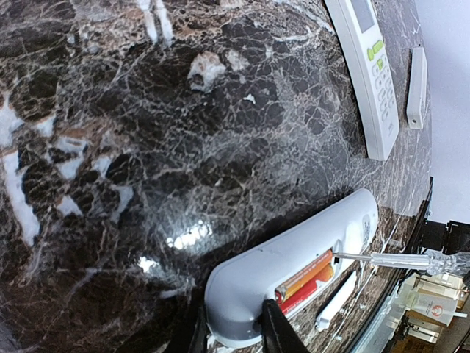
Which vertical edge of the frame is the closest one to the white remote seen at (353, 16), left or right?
right
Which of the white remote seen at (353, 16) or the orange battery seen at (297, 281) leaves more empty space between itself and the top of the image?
the orange battery
